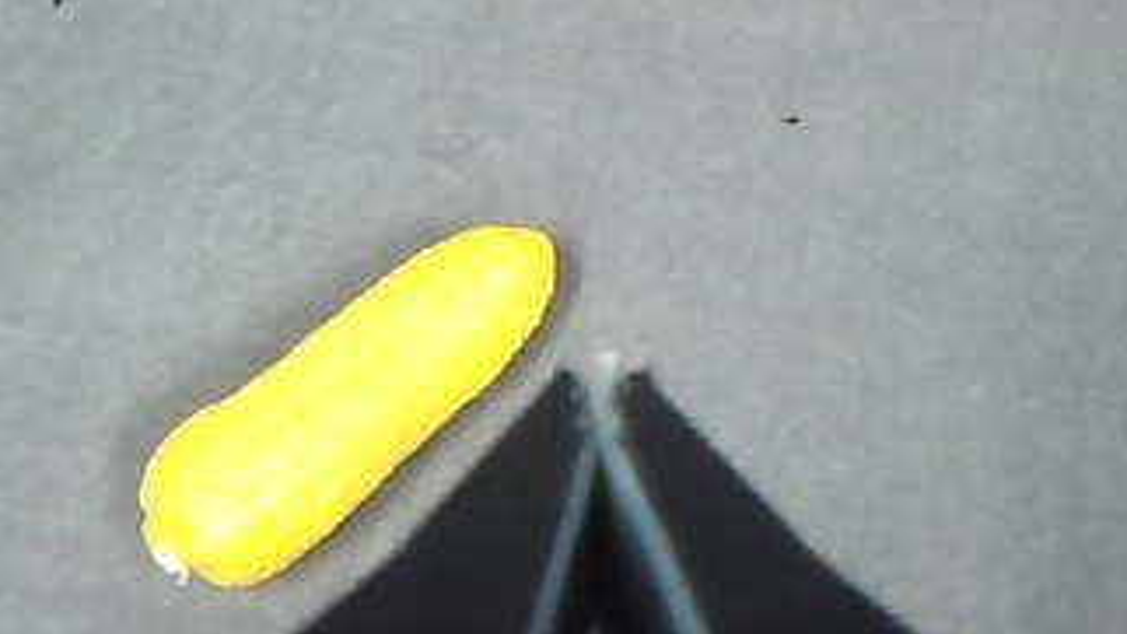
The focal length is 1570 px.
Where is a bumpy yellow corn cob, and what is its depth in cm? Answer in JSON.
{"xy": [260, 471], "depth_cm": 39.7}
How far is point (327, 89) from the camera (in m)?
0.51
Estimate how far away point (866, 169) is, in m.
0.51
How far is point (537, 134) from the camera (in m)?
0.51
